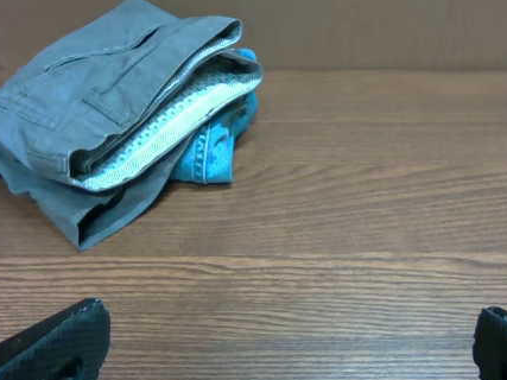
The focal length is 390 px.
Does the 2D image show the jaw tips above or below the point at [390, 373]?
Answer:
above
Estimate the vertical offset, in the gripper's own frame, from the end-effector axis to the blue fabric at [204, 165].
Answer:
down by 7.1 centimeters
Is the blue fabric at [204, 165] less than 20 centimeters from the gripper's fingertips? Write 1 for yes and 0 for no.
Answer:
0
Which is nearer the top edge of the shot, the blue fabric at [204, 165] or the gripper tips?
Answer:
the blue fabric at [204, 165]
